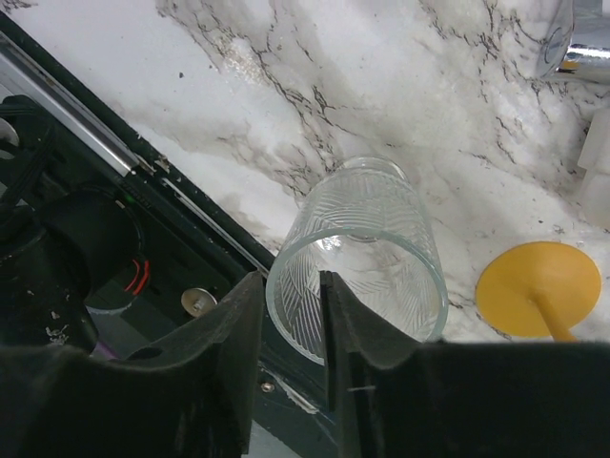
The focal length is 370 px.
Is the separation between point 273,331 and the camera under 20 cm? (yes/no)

No

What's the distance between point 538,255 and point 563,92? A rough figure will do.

Somewhere around 10 cm.

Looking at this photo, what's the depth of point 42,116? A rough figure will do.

It's 25 cm away.

